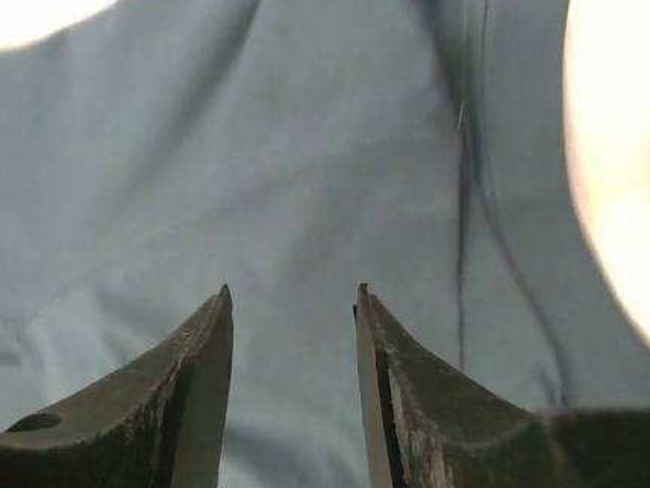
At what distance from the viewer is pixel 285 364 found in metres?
0.240

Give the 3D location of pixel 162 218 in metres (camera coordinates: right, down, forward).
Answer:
(-0.067, -0.010, 0.244)

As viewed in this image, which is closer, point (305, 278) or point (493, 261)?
point (493, 261)

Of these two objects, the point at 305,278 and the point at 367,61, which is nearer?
the point at 367,61

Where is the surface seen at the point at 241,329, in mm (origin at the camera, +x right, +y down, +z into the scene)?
(-34, 35, 243)

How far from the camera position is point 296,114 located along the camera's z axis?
0.217 meters

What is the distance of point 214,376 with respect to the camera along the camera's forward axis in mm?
120

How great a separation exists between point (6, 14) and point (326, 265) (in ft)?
0.587

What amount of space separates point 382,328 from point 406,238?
9.4cm

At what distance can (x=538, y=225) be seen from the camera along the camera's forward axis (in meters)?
0.194

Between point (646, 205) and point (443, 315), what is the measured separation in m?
0.075

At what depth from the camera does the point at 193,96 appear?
22.9 centimetres

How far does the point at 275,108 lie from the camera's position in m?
0.219

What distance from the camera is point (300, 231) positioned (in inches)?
8.77

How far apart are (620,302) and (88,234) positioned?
21.4cm

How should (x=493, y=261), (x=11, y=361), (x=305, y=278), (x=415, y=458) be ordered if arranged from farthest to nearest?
(x=11, y=361) → (x=305, y=278) → (x=493, y=261) → (x=415, y=458)

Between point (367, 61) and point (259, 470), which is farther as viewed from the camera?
point (259, 470)

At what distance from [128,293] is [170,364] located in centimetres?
17.1

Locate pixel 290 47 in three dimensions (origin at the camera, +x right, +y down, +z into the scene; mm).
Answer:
(-13, -70, 211)

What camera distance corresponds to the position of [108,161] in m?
0.249

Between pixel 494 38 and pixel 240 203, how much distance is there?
0.108 m

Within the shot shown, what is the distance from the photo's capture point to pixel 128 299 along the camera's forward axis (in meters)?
0.260

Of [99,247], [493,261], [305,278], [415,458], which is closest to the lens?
[415,458]
